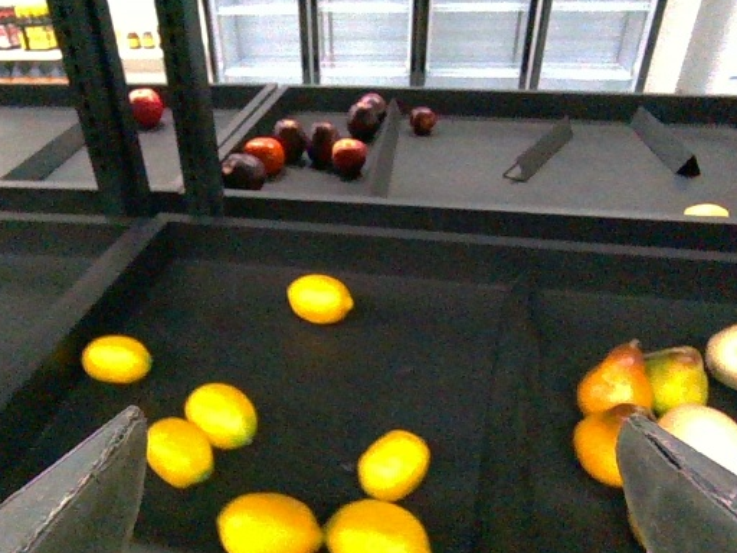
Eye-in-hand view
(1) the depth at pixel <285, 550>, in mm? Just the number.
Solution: 467
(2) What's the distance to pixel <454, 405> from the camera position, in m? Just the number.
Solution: 0.666
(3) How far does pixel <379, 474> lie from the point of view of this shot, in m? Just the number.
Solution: 0.541
